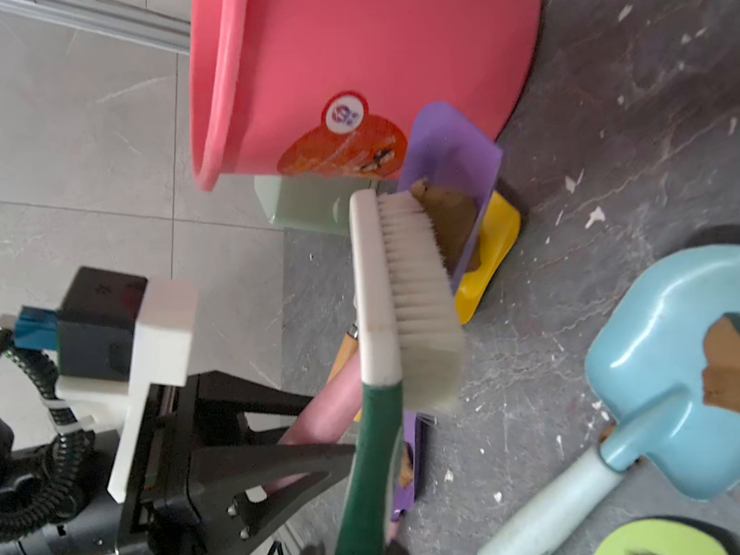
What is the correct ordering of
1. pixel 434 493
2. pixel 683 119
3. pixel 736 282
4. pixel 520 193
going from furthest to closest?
pixel 434 493 → pixel 520 193 → pixel 683 119 → pixel 736 282

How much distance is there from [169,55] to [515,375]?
775 millimetres

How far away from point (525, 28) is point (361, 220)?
0.184 metres

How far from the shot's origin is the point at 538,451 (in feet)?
0.854

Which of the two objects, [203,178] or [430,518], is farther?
[430,518]

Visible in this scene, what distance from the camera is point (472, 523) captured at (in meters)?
0.307

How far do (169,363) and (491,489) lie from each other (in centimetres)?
22.0

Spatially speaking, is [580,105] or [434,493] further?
[434,493]

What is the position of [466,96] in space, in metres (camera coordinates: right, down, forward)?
(0.053, -0.093, 0.262)

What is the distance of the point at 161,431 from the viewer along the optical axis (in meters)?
0.212

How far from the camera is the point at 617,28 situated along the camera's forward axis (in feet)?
0.763

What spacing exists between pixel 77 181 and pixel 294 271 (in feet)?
1.187

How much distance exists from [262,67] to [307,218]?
0.250m

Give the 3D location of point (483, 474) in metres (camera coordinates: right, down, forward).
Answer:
(0.075, 0.123, 0.299)

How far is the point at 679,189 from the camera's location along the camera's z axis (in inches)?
7.90

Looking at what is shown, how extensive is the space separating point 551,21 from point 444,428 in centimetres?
25.7

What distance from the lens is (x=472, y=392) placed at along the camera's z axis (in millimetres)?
315

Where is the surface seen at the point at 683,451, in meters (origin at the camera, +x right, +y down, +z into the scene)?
(0.128, 0.067, 0.185)

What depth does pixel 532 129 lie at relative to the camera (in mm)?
279

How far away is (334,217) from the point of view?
18.20 inches

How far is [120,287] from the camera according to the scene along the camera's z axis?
175 mm

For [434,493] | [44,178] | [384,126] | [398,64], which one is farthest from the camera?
[44,178]

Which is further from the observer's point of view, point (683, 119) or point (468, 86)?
point (468, 86)
